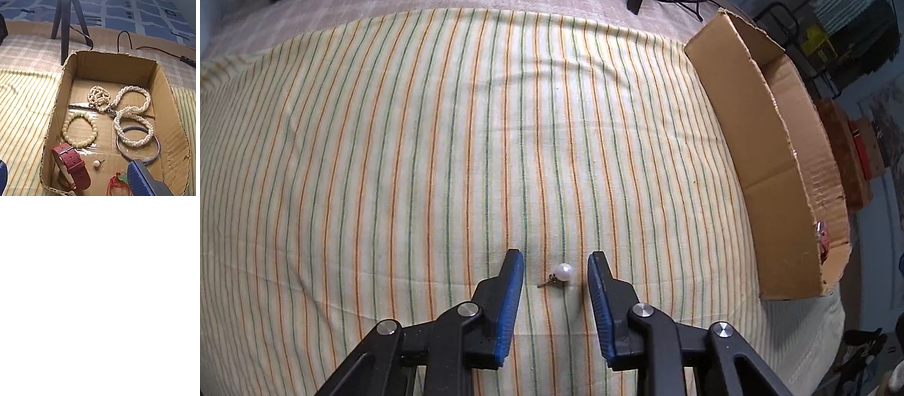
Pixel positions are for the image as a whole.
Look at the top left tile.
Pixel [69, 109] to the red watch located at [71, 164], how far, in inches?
Approximately 5.6 in.
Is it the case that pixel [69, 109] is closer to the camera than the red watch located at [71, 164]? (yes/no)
No.
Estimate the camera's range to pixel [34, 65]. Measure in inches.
It's 16.3 in away.
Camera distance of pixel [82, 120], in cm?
Depth: 31.8 cm.
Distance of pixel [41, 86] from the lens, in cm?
36.6 cm or so.
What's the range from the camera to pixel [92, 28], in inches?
It's 23.1 in away.
